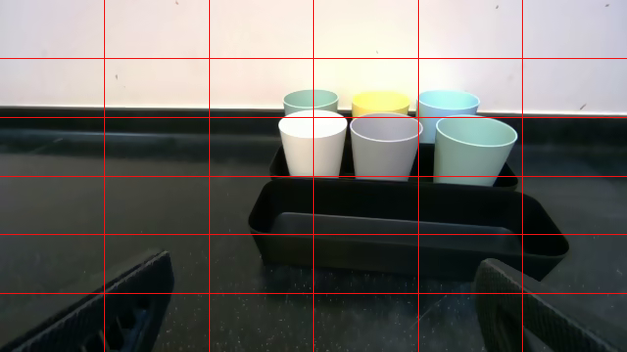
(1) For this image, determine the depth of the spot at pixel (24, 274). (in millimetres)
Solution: 305 millimeters.
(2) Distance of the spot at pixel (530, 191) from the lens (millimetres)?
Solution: 376 millimeters.
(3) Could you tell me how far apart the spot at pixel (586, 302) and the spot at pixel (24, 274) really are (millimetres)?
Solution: 501 millimeters.
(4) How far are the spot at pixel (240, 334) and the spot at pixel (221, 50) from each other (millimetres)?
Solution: 408 millimeters.
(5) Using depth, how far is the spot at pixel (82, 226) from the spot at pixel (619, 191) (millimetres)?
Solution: 626 millimeters.
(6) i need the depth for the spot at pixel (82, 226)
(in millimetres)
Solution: 363 millimeters.
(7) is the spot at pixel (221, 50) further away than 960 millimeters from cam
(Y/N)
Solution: N.
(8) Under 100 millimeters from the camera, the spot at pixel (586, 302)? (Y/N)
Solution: N.
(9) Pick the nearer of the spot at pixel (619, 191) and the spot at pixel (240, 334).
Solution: The spot at pixel (240, 334).
